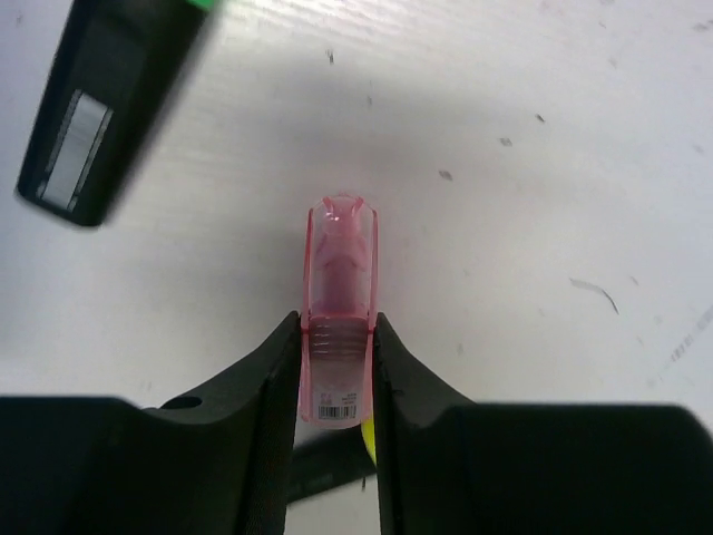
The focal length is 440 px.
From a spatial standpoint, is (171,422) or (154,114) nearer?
(171,422)

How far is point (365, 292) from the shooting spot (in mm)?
140

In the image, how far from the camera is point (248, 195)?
0.140m

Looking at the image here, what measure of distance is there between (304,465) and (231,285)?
0.280 ft

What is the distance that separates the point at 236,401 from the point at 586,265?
0.147m

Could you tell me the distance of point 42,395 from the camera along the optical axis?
170 mm

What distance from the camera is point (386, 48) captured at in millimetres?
126

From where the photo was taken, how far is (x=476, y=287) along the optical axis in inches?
6.56

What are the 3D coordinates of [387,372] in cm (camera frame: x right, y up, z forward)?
(0.6, -2.1, 9.4)

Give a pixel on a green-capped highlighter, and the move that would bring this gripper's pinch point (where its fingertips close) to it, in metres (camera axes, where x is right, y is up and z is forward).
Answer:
(100, 100), offset (-0.060, 0.061, -0.038)

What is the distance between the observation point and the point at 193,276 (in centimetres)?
15.1

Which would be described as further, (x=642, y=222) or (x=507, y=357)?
(x=507, y=357)

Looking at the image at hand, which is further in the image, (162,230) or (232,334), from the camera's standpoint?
(232,334)

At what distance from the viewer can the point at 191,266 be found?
149 millimetres

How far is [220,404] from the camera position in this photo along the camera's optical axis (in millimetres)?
74

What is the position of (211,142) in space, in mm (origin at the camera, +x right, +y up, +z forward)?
(-44, 40, 131)

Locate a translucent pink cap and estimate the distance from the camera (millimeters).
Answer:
(338,256), 132 millimeters

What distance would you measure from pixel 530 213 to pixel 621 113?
0.043 metres

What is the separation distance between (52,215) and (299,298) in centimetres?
8.0
